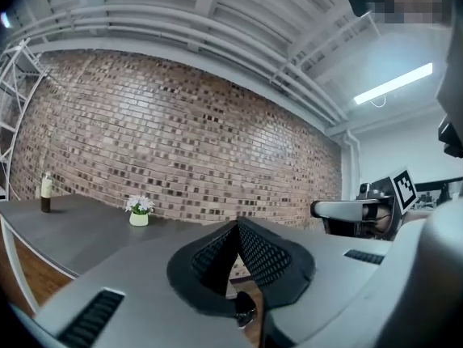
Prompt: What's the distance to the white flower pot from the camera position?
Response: 61.3 cm

